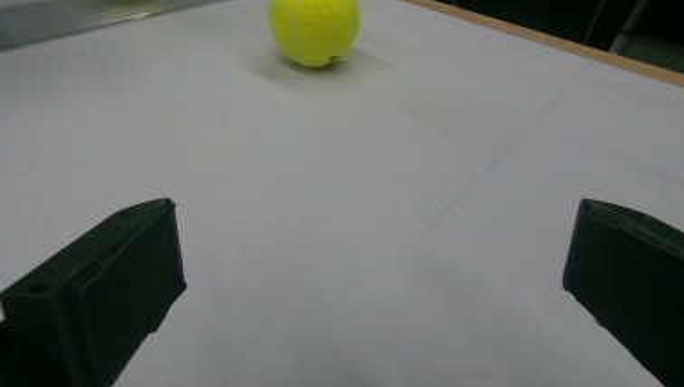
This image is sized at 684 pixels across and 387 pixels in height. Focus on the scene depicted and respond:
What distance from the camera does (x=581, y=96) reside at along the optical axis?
29.4cm

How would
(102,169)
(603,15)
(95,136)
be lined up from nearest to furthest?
1. (102,169)
2. (95,136)
3. (603,15)

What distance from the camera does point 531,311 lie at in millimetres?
153

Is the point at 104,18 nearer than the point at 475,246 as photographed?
No

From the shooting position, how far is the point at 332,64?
0.310 meters

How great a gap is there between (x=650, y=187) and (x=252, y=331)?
224 mm

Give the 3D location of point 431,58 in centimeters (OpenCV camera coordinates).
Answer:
(7.5, -11.2, 33.0)

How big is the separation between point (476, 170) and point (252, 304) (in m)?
0.141

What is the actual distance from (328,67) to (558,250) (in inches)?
8.13

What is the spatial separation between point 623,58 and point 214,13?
40.9 cm

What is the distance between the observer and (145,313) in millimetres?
74

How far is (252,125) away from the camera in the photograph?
0.781ft

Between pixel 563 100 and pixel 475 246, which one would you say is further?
pixel 563 100

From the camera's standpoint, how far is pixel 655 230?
0.074 metres

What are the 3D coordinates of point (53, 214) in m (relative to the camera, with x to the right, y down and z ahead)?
(-0.129, 0.009, 0.174)

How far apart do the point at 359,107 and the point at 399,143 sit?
45 mm

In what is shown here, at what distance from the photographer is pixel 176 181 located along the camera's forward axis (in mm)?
196

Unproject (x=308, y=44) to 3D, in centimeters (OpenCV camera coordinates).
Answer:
(-2.3, -10.2, 27.1)

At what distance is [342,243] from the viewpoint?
0.173m

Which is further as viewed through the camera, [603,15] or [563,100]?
[603,15]

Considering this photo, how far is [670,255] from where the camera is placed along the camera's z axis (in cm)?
6.8

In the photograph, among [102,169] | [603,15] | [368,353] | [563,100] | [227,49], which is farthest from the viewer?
[603,15]

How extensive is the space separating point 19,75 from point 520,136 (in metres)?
0.334
